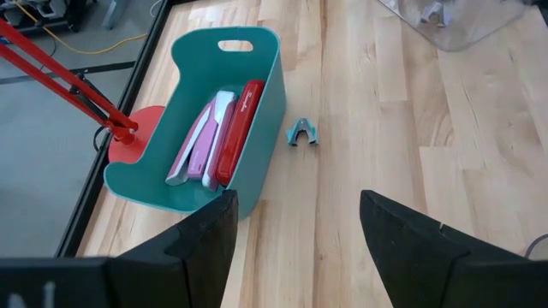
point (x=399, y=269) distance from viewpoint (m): 0.08
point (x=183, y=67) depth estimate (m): 0.45
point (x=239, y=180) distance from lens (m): 0.31
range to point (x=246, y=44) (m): 0.54
